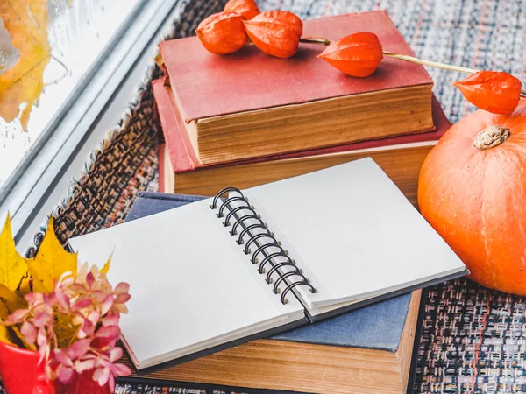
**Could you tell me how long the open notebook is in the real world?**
214 millimeters.

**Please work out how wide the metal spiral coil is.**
23 millimeters.

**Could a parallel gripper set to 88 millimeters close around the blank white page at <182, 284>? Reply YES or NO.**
NO.

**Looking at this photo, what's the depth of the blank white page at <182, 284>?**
698 millimeters.

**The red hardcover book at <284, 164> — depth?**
817 millimeters.

